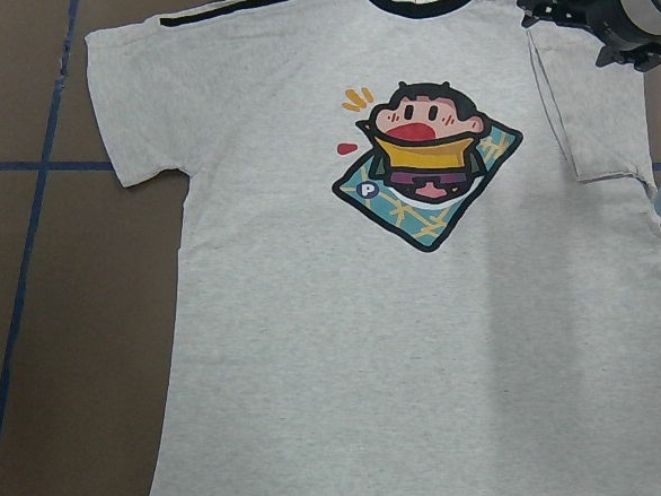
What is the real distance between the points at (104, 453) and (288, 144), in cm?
38.3
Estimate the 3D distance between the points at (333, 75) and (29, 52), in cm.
36.5
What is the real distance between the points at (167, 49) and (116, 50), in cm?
6.0
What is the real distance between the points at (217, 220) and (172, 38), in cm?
24.6
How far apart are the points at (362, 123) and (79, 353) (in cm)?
39.5
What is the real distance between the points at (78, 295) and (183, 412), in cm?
17.7
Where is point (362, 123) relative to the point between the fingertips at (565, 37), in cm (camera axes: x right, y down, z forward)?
-21.8, 7.5, 8.7
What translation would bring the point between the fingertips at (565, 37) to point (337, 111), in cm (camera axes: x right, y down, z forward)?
-24.8, 5.8, 9.7
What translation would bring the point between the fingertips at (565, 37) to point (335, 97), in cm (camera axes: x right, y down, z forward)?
-25.1, 4.1, 10.3
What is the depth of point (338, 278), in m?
0.850
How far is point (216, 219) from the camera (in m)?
0.868
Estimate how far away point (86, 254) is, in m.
0.857
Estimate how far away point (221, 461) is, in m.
0.780
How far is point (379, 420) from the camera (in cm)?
79.4
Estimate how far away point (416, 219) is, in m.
0.871
